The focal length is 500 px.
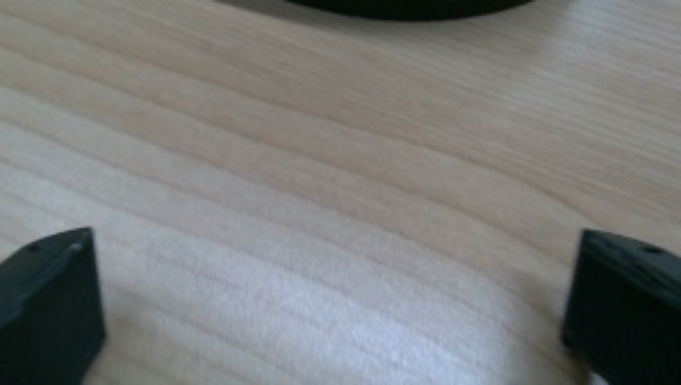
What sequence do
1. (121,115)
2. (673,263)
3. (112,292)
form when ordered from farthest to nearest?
(121,115) → (112,292) → (673,263)

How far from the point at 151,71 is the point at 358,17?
0.058 metres

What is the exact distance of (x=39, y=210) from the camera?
4.10 inches

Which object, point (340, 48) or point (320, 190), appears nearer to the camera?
point (320, 190)

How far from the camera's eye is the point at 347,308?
0.100 metres

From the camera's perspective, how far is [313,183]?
114 mm

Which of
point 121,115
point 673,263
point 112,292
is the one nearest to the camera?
point 673,263

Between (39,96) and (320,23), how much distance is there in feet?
0.248

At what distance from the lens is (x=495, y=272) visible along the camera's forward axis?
107mm

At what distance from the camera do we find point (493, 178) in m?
0.118

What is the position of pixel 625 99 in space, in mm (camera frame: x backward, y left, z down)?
(-133, -71, -23)

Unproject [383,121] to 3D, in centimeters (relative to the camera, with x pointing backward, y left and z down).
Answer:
(-12.4, -1.0, -1.7)

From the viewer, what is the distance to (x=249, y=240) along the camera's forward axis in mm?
105

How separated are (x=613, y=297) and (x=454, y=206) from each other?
0.138 feet

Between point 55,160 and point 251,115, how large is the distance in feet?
0.156

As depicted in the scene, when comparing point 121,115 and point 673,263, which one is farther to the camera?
point 121,115

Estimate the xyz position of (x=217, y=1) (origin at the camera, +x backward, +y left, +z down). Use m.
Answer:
(-0.140, 0.035, -0.054)

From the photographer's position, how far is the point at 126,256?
0.101 metres

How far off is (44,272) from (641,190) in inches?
4.85

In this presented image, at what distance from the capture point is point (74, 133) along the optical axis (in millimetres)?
115

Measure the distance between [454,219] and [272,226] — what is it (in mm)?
40

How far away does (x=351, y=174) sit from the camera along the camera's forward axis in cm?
11.6

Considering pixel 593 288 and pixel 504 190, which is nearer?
pixel 593 288
